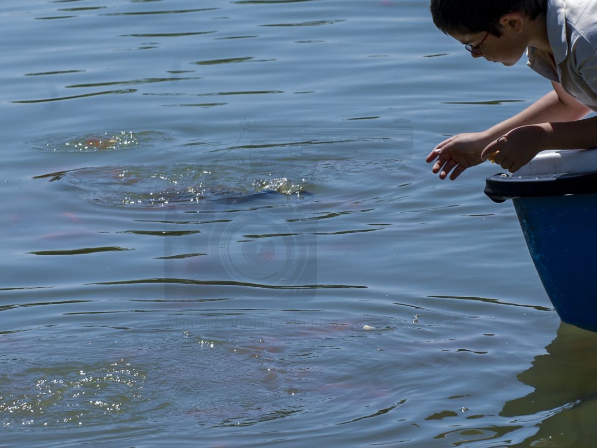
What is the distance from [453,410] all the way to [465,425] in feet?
0.81

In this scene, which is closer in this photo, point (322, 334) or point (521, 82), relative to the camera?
point (322, 334)

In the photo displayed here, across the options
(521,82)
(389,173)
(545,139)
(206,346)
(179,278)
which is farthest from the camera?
(521,82)

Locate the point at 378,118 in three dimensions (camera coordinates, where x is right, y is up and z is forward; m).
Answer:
(0.61, 0.80, 16.05)

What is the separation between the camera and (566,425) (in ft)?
24.6

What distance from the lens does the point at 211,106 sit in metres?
17.2

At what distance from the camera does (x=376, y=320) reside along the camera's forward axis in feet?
31.3

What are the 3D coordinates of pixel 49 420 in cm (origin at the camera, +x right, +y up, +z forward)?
(-91, -72, 770)

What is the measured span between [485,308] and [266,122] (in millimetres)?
6353

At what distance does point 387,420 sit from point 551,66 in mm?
1487

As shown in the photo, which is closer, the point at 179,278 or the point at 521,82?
the point at 179,278

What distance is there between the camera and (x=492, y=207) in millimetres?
12349

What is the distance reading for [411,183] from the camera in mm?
13347

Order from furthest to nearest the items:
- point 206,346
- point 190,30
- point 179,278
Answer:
point 190,30, point 179,278, point 206,346

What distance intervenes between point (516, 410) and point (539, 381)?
0.51 metres

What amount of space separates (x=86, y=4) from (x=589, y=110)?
17.6m

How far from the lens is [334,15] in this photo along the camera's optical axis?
76.1ft

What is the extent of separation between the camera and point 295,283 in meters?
10.5

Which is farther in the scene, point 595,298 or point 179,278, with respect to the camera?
point 179,278

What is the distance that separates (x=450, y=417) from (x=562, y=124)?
3.72 feet

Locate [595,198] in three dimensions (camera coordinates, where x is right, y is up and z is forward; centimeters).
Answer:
(109, 9, 777)

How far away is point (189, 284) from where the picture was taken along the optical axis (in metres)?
10.5

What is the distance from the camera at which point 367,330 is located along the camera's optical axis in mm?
9291
